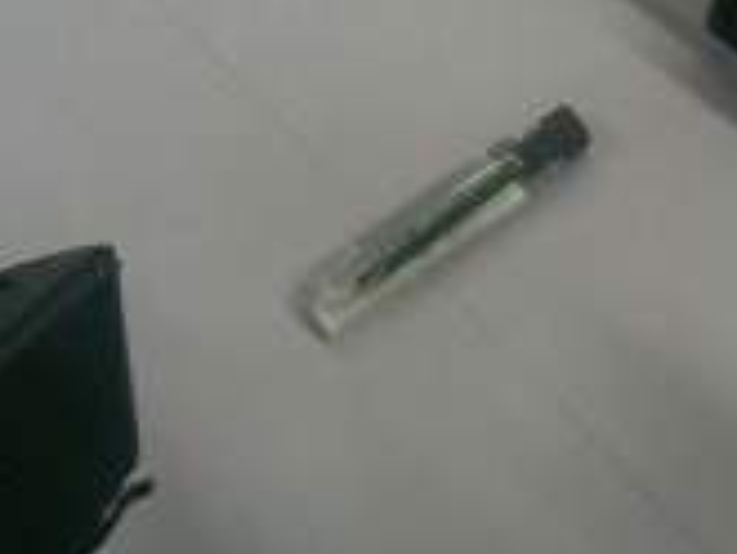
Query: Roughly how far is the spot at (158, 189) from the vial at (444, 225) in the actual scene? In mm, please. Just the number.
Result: 52
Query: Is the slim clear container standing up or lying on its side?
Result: It is lying on its side.
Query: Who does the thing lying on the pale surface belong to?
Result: I can't tell who owns it from a photo.
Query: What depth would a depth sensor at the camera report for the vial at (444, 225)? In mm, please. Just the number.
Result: 153
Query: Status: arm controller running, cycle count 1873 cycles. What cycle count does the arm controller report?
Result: The arm controller reports 1873 cycles.
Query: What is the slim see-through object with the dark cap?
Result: A small vial
